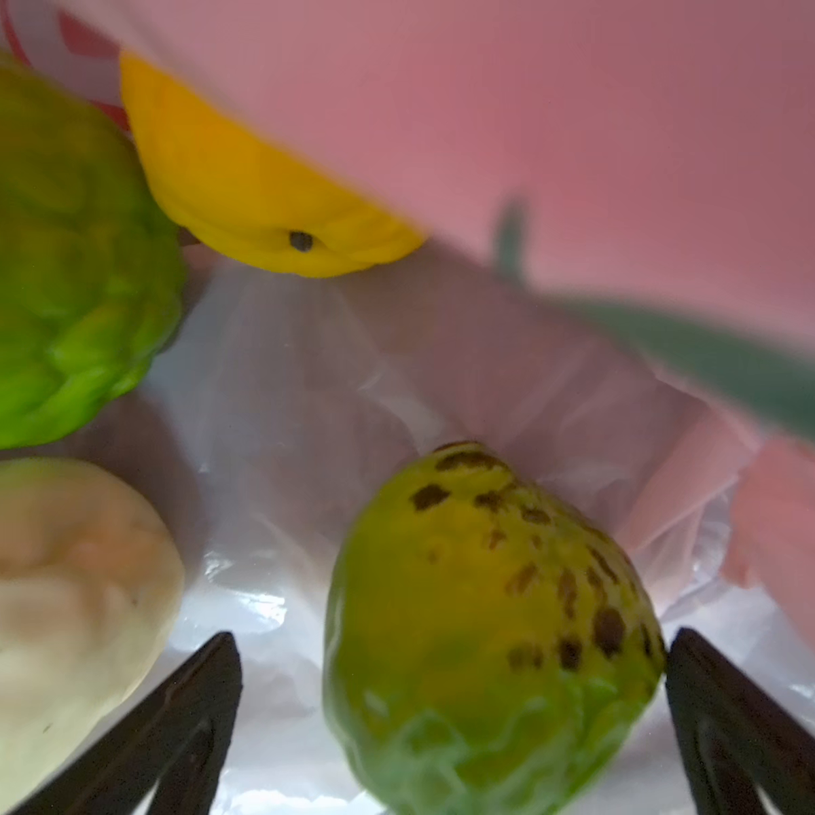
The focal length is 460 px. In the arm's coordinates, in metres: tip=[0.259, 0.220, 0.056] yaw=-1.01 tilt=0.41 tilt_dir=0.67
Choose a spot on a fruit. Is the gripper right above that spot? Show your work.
Fruit: at (494, 646)
Going straight down, the gripper lands at: (443, 657)
Gap right in the picture ≈ 0.010 m
Gap up in the picture ≈ 0.012 m
Picture right, in the arm's axes = (cos(yaw), sin(yaw)) = (cos(-1.01), sin(-1.01)) = (0.532, -0.847)
Picture up, in the arm's axes = (-sin(yaw), cos(yaw)) = (0.847, 0.532)
Move = gap right × picture right + gap up × picture up = 0.010 × (0.532, -0.847) + 0.012 × (0.847, 0.532) = (0.015, -0.002) m
Goal = tip + move = (0.259, 0.220) + (0.015, -0.002) = (0.274, 0.218) m
Distance to move = √(0.015² + (-0.002)²) = 0.015 m
Lined up (within 0.02 m)? 0.015 < 0.02, so yes
